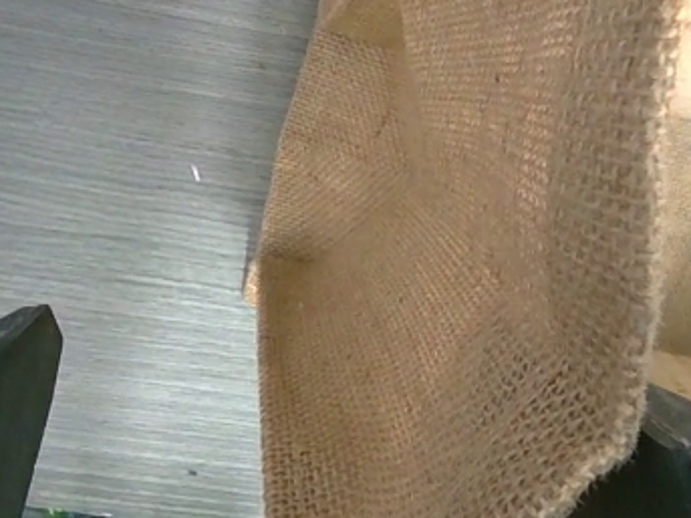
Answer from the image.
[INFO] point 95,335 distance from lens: 34.1 centimeters
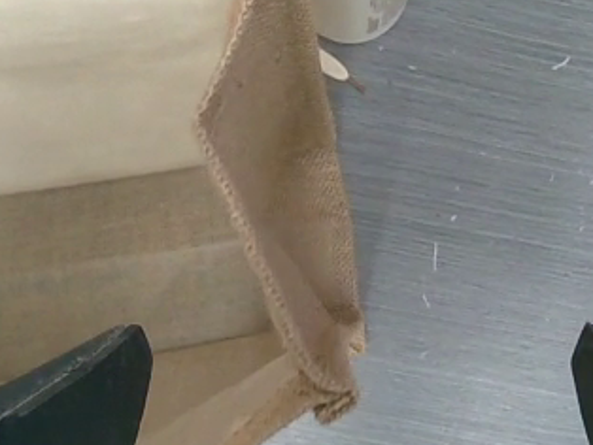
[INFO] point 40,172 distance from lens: 39.5 centimeters
